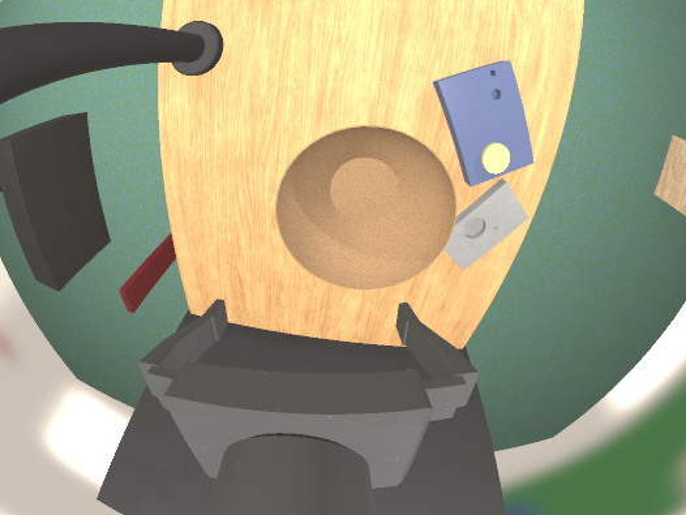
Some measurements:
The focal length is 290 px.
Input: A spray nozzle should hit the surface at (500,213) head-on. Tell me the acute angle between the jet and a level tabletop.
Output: 90°
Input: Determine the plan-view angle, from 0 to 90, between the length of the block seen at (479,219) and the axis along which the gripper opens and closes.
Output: 48°
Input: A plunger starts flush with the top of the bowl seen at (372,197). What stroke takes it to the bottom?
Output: 0.10 m
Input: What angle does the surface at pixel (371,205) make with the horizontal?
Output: 0°
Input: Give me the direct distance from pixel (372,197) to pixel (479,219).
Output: 0.20 m
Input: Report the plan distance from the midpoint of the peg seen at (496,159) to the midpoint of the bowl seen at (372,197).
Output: 0.21 m
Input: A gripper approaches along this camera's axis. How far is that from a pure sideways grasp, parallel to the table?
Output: 55°
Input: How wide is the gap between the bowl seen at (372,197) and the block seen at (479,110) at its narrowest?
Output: 0.07 m
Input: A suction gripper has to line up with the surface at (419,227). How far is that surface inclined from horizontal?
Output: 55°
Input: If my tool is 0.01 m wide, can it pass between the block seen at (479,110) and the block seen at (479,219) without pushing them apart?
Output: Yes
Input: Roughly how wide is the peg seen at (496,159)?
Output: 0.05 m
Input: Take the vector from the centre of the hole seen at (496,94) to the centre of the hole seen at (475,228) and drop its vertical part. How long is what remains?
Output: 0.23 m
